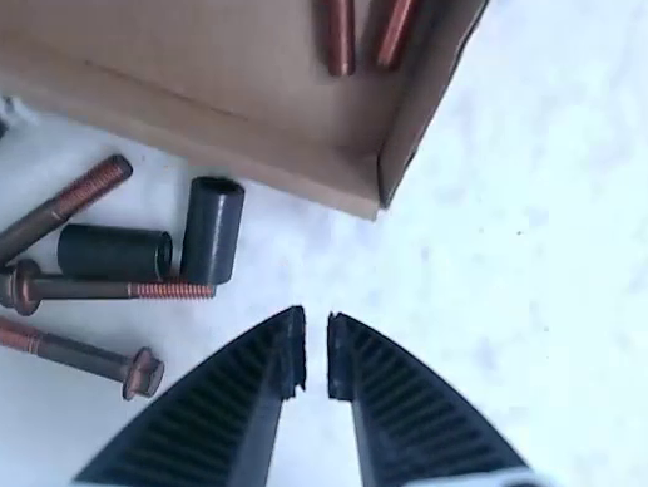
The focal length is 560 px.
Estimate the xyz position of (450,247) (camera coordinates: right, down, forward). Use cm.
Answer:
(4.4, 0.2, 19.6)

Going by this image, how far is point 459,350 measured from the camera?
0.692 feet

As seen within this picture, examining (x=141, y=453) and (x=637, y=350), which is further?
(x=637, y=350)

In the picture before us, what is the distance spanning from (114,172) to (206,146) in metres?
0.056

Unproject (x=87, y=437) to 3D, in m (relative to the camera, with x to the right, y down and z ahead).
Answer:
(-0.097, 0.079, 0.235)

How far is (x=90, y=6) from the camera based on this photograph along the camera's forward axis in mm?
169

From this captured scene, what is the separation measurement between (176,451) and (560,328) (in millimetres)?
161

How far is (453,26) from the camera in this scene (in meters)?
0.144

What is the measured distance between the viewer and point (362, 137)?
0.180 meters

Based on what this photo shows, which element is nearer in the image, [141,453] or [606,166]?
[141,453]

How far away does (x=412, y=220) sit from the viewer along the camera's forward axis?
0.193m

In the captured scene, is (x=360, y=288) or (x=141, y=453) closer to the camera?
(x=141, y=453)

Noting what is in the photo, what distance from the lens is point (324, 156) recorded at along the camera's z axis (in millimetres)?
166

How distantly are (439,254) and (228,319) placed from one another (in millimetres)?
81

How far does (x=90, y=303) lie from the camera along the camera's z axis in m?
0.211

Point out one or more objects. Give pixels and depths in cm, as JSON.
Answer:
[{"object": "cardboard box", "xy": [177, 114], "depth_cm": 15.6}]

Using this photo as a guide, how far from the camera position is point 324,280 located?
0.203 m

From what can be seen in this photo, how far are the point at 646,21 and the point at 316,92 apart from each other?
0.100 meters
